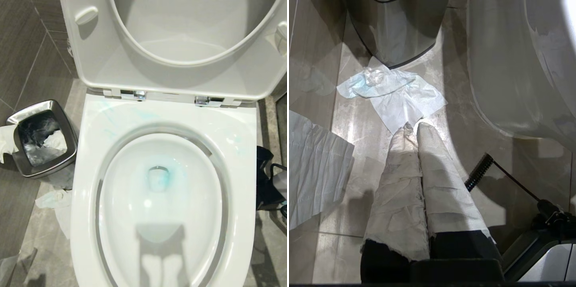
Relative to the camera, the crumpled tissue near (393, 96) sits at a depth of 691 millimeters.
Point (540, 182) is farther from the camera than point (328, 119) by 99 millimeters.
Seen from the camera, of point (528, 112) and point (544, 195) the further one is point (544, 195).
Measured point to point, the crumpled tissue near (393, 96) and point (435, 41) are 194 millimeters apart.
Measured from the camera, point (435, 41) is 720 millimeters away.
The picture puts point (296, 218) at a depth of 231 millimeters.
